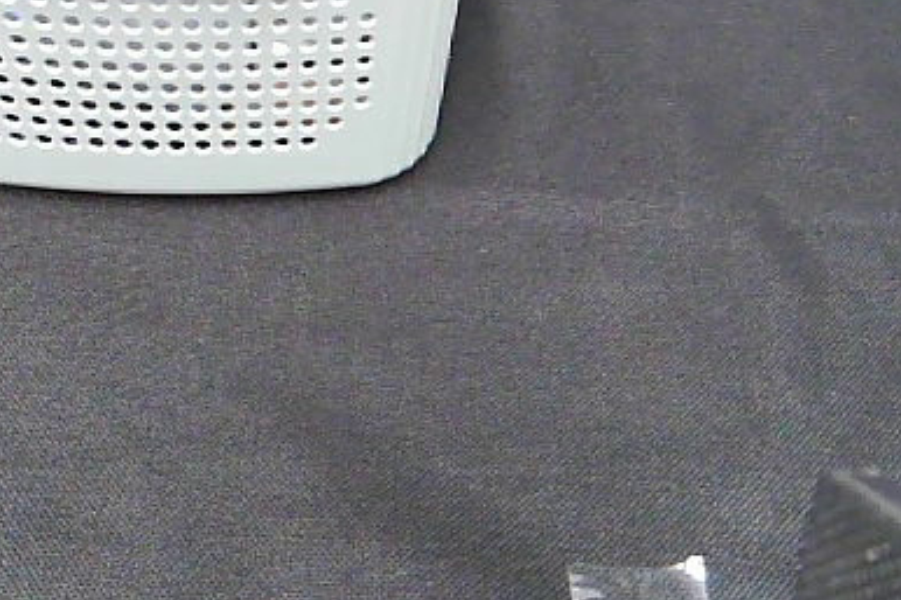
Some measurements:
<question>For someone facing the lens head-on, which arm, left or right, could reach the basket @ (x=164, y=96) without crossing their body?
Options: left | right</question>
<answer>right</answer>
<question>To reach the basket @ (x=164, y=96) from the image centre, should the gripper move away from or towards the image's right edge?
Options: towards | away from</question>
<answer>away from</answer>
